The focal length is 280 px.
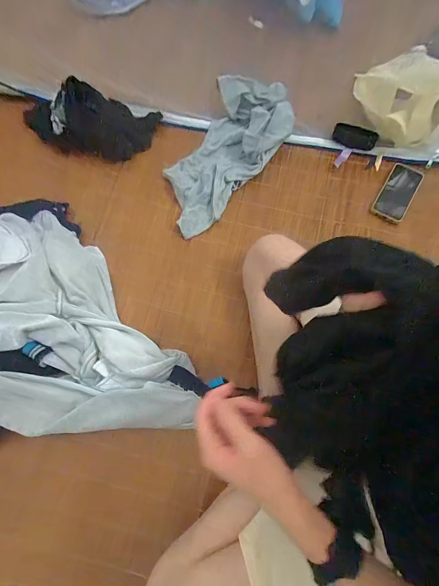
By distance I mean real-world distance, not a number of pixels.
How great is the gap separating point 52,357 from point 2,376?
85mm

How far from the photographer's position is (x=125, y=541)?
44.8 centimetres

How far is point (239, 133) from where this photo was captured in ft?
2.628

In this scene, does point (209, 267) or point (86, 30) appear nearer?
point (209, 267)

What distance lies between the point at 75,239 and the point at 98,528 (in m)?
0.593

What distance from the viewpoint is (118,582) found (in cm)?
41.2

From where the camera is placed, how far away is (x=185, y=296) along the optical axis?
2.204 ft

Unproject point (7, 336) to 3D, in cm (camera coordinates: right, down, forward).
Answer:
(-37.6, 9.0, 52.8)

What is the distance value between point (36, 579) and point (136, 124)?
39.15 inches

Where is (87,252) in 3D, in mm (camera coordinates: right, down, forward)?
(-289, -74, 690)

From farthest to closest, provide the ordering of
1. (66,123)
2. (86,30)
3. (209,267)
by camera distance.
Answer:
(86,30) → (66,123) → (209,267)

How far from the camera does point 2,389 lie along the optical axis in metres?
0.509

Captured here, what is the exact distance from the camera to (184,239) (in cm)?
73.3

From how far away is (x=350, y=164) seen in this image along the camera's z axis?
76.9 cm

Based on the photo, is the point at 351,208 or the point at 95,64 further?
the point at 95,64

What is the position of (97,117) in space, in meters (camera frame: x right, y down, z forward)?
(-0.288, -0.402, 0.818)

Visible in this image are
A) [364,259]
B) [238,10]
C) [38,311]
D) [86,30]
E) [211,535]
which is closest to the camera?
[364,259]

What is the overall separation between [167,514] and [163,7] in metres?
1.377

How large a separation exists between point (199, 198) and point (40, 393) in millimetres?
548

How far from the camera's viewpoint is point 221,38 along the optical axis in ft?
3.687

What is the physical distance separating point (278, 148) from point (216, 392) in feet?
2.256

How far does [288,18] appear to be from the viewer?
0.964 meters

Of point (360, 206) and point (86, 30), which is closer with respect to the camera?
point (360, 206)
